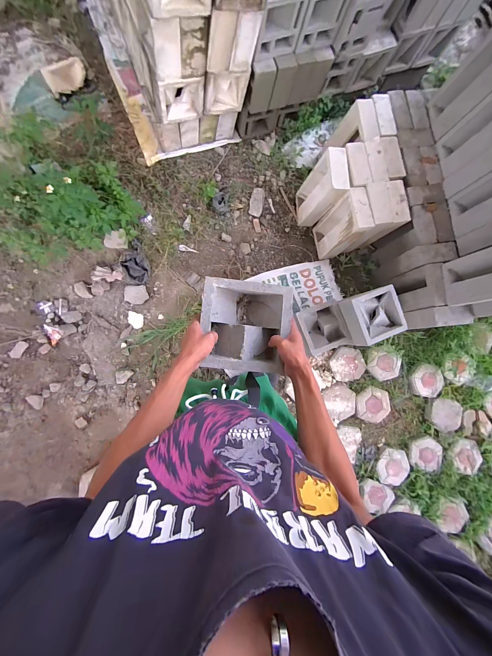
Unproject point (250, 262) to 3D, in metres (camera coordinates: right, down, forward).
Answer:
(0.024, -0.382, 1.500)

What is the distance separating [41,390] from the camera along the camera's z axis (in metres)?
1.398

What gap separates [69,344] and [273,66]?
5.510 feet

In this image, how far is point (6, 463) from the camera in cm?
135.6

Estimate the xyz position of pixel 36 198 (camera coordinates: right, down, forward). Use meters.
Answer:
(-0.946, -0.585, 1.168)

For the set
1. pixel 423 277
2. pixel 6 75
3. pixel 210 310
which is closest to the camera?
pixel 210 310

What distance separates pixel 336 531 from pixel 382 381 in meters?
1.430

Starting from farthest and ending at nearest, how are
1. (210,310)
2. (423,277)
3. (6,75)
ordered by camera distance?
(6,75), (423,277), (210,310)

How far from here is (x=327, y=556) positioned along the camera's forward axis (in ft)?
0.671

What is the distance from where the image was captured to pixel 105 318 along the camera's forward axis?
1421 mm

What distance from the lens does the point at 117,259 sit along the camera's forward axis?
55.41 inches

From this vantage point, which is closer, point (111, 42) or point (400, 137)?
point (400, 137)

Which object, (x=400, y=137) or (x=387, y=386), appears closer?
(x=400, y=137)

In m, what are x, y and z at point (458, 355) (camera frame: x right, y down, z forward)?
(1.187, 0.151, 1.443)

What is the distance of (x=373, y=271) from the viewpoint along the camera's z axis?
149.2cm

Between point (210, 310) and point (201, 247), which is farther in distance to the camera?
point (201, 247)

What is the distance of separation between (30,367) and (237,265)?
4.227 ft

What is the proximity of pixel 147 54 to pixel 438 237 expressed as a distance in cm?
147.0

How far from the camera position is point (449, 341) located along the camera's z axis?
143.3 cm

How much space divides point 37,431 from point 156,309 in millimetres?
925

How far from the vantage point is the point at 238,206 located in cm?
148.5

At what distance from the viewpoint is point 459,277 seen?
1.106 meters

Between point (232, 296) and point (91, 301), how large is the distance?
117.6 centimetres
